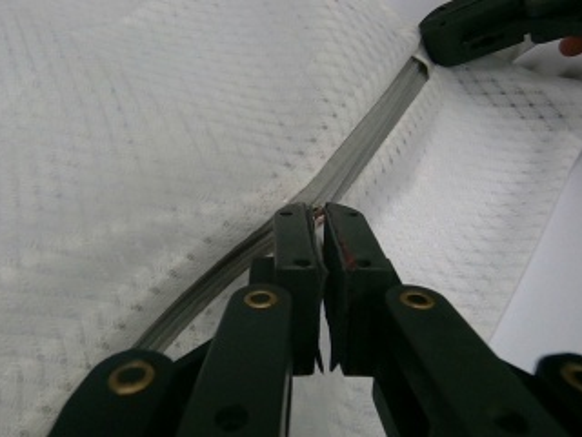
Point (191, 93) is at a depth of 16.2 centimeters.
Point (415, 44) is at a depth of 19.8 centimeters.
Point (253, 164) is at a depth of 14.5 centimeters.
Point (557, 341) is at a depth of 15.3 centimeters.
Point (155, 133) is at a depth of 14.4 centimeters.
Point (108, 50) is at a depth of 16.7 centimeters.
